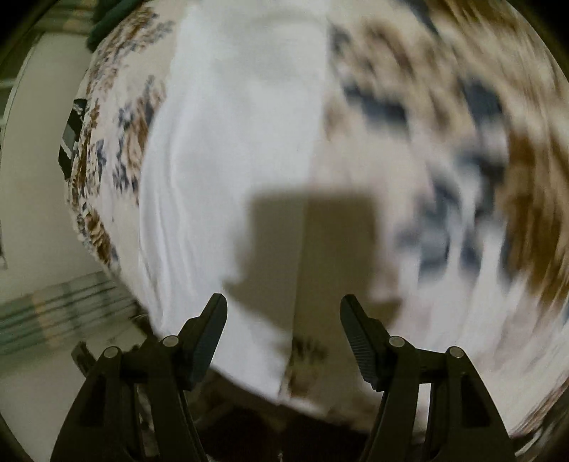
In the depth comparison of pixel (x=329, y=94) and pixel (x=308, y=301), the closer one is pixel (x=329, y=94).
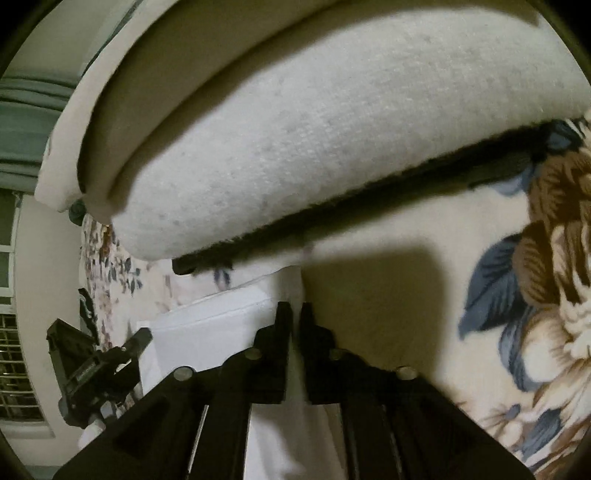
In the depth comparison of pixel (x=327, y=297) and pixel (x=445, y=318), the closer one is pixel (x=445, y=318).
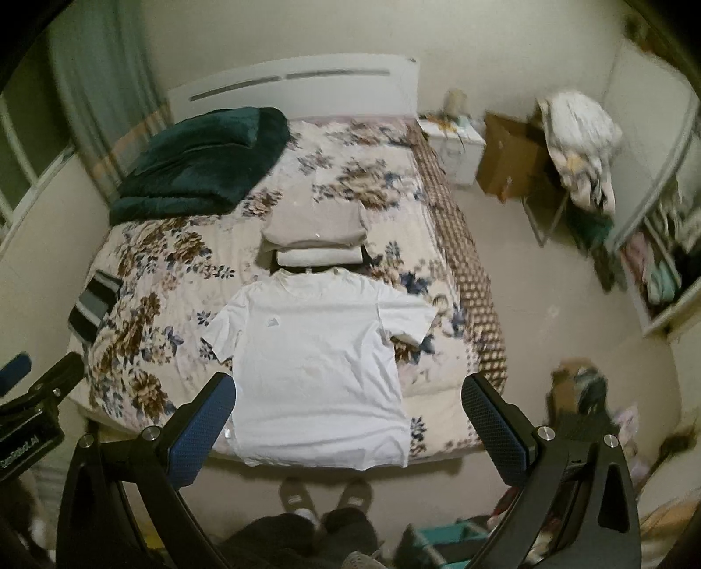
In the depth comparison of pixel (x=240, y=308) and pixel (x=403, y=86), the closer one is pixel (x=240, y=308).
